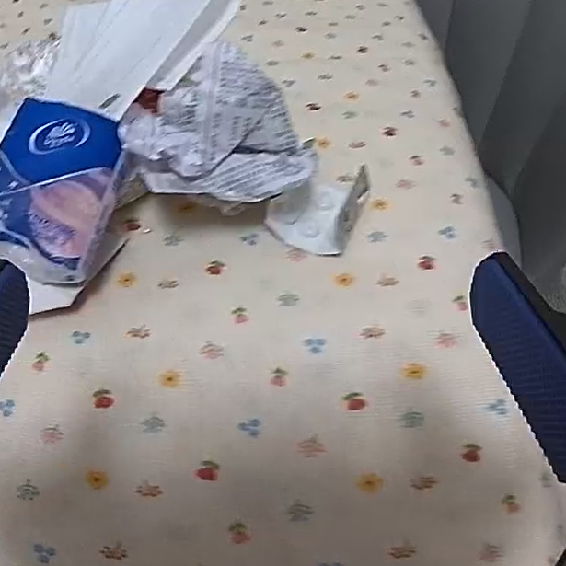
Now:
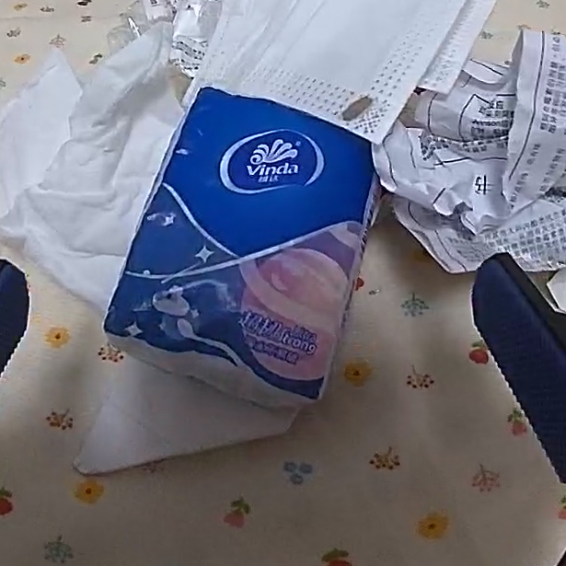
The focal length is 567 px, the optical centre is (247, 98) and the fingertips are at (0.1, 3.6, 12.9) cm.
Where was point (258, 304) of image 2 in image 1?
[39, 210]
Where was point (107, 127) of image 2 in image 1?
out of view
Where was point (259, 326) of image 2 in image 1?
[39, 222]
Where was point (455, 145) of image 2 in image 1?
[176, 123]
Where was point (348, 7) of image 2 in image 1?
[122, 44]
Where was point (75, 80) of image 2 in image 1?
out of view
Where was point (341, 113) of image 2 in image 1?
[100, 105]
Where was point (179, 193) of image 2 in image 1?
[6, 155]
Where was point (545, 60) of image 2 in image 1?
[219, 60]
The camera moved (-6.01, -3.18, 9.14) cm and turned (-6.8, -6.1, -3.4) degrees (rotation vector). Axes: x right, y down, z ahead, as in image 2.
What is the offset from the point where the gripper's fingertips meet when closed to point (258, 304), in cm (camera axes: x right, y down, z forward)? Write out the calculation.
Same point in image 1: (39, 210)
Lens distortion: large, but it mostly cancels out here
With the camera's turn undone = (39, 210) rotated by (6.8, 6.1, 3.4) degrees = (104, 129)
Parallax in y = 129 - 304 = -175 px
Pixels from centre = 129 - 98 = 31 px
Depth = (focal length * move down - pixels from centre * move ahead) / parallax = (567 * (-3.18) - 31 * 9.14) / (-175) = (-1803.06 - 283.34) / (-175) = -2086.4 / (-175) = 11.9 cm
Right of the camera: about 0.3 cm
Down from the camera: about 4.5 cm
From the fingertips = (right, down, depth) - fingertips = (0.3, 4.5, 11.9) - (0.1, 3.6, 12.9) = (0.2, 0.9, -1.0) cm
Would the fingertips close on that exact spot? yes
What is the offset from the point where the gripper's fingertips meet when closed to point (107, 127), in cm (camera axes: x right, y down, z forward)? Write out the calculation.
Same point in image 1: out of view, so can't triangulate
Depth by eye: about 16.0 cm
Right of the camera = (x - centre x) * depth / focal length = (107 - 247) * 16.0 / 567 = -4.0 cm
Down from the camera = (y - centre y) * depth / focal length = (127 - 98) * 16.0 / 567 = 0.8 cm
From the fingertips = (right, down, depth) - fingertips = (-4.0, 0.8, 16.0) - (0.1, 3.6, 12.9) = (-4.1, -2.8, 3.1) cm
Would the fingertips close on that exact spot? no
